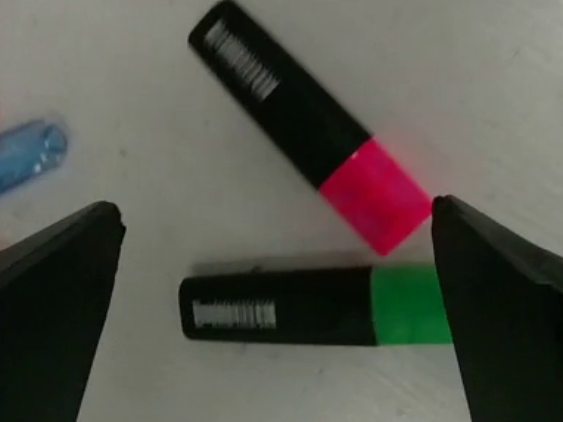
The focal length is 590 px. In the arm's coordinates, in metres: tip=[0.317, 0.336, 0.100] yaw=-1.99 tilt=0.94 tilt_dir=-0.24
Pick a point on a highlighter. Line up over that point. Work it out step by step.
Highlighter: at (317, 135)
Spot straight below the gripper: (319, 197)
Gap right in the picture ≈ 0.000 m
Gap up in the picture ≈ 0.021 m
Picture right, in the arm's axes = (cos(yaw), sin(yaw)) = (cos(-1.99), sin(-1.99)) = (-0.407, -0.913)
Picture up, in the arm's axes = (-sin(yaw), cos(yaw)) = (0.913, -0.407)
Move = gap right × picture right + gap up × picture up = 0.000 × (-0.407, -0.913) + 0.021 × (0.913, -0.407) = (0.019, -0.009) m
Goal = tip + move = (0.317, 0.336) + (0.019, -0.009) = (0.336, 0.327) m
Length of the move = √(0.019² + (-0.009)²) = 0.021 m
Lined up before the move (within 0.02 m)? 0.021 ≥ 0.02, so no
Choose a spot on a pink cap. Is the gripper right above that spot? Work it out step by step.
Pink cap: at (370, 189)
Spot straight below the gripper: (319, 197)
Gap right in the picture ≈ 0.018 m
Gap up in the picture ≈ 0.002 m
Picture right, in the arm's axes = (cos(yaw), sin(yaw)) = (cos(-1.99), sin(-1.99)) = (-0.407, -0.913)
Picture up, in the arm's axes = (-sin(yaw), cos(yaw)) = (0.913, -0.407)
Move = gap right × picture right + gap up × picture up = 0.018 × (-0.407, -0.913) + 0.002 × (0.913, -0.407) = (-0.005, -0.017) m
Goal = tip + move = (0.317, 0.336) + (-0.005, -0.017) = (0.312, 0.319) m
Length of the move = √((-0.005)² + (-0.017)²) = 0.018 m
Lined up (within 0.02 m)? 0.018 < 0.02, so yes
